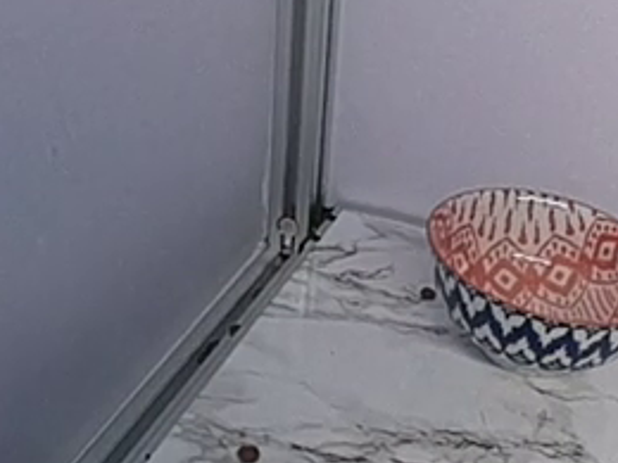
Measured from the camera, the small red-patterned bowl @ (550, 276) is 0.40 m away.
Looking through the camera, pixel (32, 60) is about 0.27 m away.
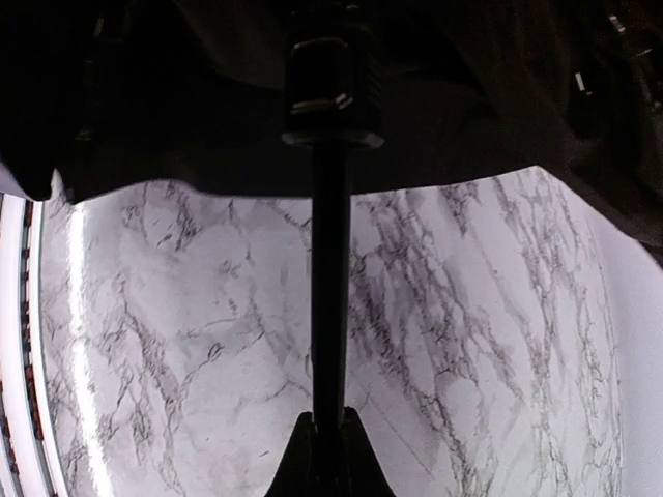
Measured from the camera, pixel (328, 369) is 0.08 m away.
Looking through the camera, pixel (522, 272) is about 0.38 m away.
